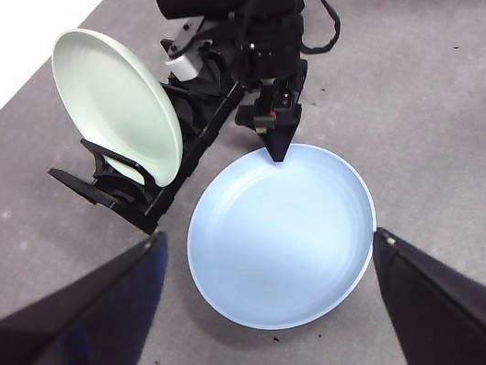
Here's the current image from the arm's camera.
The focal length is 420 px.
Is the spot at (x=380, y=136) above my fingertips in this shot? yes
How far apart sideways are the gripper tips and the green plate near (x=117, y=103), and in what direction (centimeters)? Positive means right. -18.0
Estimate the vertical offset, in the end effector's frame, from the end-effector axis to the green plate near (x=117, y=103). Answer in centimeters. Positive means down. 4.0
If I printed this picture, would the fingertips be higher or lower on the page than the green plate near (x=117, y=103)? lower
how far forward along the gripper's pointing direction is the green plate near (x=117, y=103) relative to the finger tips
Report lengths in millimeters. 371
